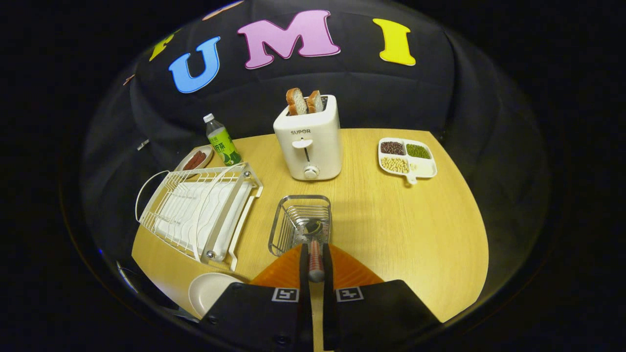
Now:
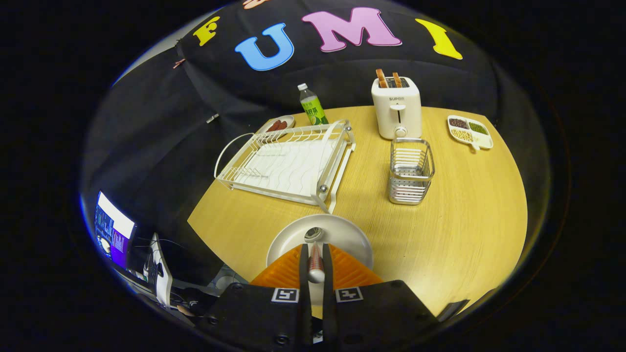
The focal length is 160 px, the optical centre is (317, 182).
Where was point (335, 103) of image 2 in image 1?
[256, 130]
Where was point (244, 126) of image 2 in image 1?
[173, 153]
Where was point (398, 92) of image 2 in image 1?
[307, 121]
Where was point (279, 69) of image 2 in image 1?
[201, 91]
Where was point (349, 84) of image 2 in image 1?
[271, 106]
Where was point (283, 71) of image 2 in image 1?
[206, 93]
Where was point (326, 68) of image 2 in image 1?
[248, 89]
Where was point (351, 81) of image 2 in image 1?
[273, 102]
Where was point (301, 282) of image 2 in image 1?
on the gripper
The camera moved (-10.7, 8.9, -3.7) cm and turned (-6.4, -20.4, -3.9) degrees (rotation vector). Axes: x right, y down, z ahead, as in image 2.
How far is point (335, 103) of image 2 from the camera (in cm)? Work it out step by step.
In image 1: (256, 130)
Lens distortion: too large to triangulate
Depth ≈ 70.1 cm
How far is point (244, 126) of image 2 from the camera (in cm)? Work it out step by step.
In image 1: (173, 153)
Lens distortion: too large to triangulate
Depth ≈ 100.7 cm
